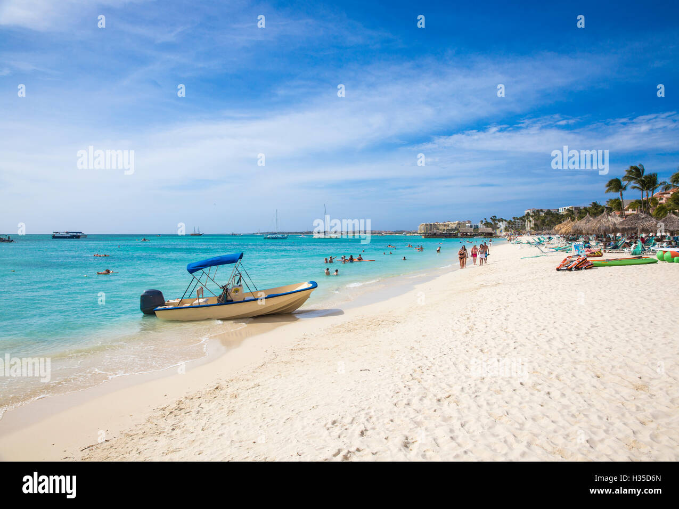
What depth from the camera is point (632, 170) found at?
152 feet

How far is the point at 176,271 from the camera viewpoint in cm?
3211

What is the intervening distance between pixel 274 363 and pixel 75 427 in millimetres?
3569

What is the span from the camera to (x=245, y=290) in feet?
73.1

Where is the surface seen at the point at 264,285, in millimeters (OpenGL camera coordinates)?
(-4888, -2007, -22222)

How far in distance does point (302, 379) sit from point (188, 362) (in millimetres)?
3722

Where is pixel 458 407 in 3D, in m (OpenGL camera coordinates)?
(1.58, -2.03, -4.51)

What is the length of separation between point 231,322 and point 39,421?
23.2 ft

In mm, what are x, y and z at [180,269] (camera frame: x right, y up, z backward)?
(-15951, -1492, -34364)

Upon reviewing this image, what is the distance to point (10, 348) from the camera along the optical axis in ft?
33.1

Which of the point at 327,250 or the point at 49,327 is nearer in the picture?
the point at 49,327

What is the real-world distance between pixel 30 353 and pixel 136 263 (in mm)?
33893

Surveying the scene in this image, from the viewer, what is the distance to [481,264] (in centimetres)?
2814

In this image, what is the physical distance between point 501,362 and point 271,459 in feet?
13.8

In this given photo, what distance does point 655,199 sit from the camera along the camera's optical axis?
5908 cm

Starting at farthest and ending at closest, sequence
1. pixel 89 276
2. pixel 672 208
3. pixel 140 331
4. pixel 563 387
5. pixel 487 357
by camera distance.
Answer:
pixel 672 208 → pixel 89 276 → pixel 140 331 → pixel 487 357 → pixel 563 387

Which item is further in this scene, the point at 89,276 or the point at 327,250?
the point at 327,250

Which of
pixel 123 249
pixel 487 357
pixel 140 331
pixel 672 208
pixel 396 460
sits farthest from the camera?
pixel 123 249

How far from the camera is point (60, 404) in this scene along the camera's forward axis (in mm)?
6273

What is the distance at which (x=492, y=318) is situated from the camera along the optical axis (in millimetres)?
9002

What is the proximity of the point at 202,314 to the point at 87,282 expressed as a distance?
54.2 feet

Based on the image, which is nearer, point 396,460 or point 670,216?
point 396,460

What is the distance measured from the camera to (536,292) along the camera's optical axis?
11.8 meters
